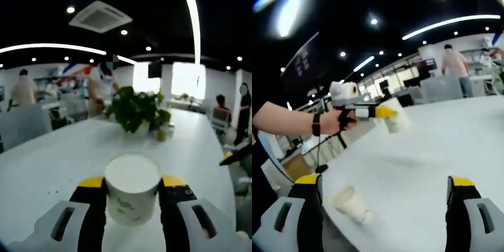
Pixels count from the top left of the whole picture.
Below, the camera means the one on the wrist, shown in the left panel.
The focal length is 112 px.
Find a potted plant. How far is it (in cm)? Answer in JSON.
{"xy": [135, 109], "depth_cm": 55.0}
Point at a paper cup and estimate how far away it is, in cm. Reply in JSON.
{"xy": [132, 193], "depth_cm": 7.6}
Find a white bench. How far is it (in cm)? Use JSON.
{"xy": [44, 162], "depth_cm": 41.1}
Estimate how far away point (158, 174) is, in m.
0.090
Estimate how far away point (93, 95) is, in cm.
110.0
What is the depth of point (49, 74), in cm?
333.8
